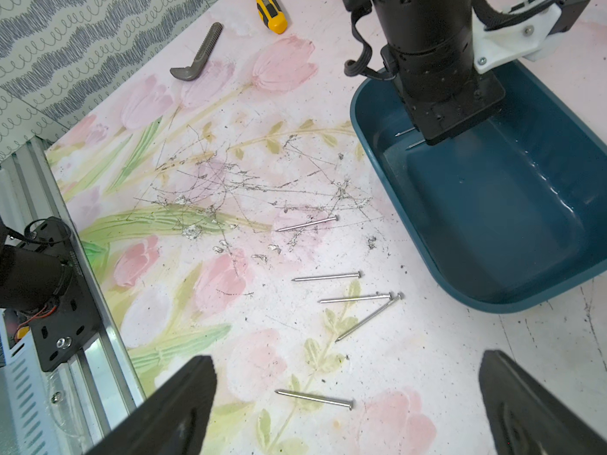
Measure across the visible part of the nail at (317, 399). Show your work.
True span ≈ 7.1 cm
Opposite edges: (277, 393), (353, 405)
Apparent span = √((353 - 277)² + (405 - 393)²) = 77 px
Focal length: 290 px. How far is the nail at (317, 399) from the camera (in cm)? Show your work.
Depth = focal length · true span / apparent span = 290 · 7.1 / 77 = 26.7 cm
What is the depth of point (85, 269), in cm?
38.0
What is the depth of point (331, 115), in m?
0.39
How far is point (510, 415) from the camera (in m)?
0.08
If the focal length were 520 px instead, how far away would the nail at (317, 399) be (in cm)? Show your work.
Depth = focal length · true span / apparent span = 520 · 7.1 / 77 = 47.9 cm
